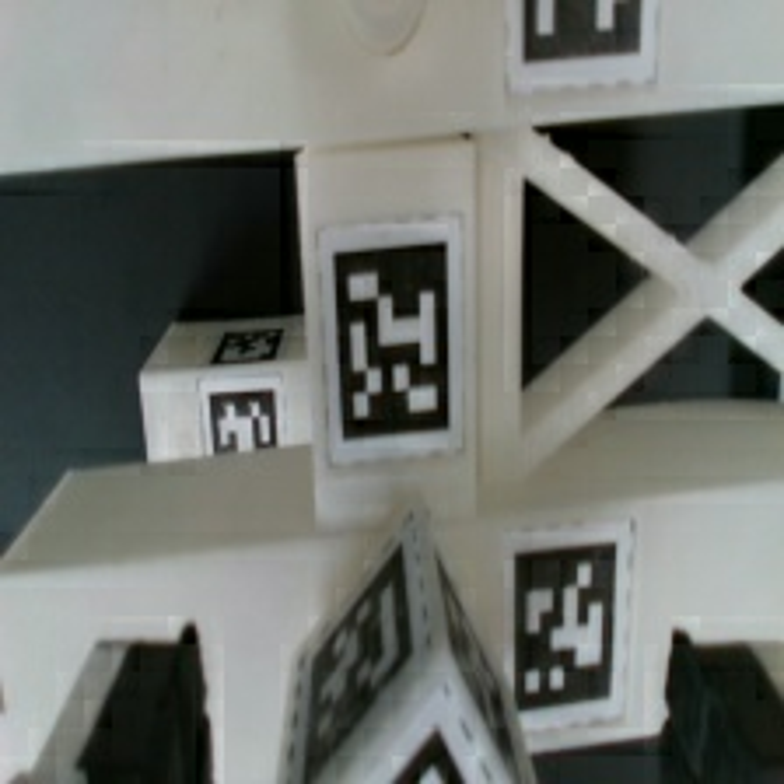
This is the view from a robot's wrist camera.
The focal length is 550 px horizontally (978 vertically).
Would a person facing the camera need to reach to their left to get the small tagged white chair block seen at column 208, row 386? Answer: No.
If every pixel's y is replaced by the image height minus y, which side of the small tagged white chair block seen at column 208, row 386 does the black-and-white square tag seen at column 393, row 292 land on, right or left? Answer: Right.
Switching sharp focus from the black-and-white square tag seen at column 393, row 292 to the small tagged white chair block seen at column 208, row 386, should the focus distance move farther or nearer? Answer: Farther.
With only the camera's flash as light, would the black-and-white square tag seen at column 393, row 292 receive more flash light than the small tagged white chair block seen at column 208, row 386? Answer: Yes.
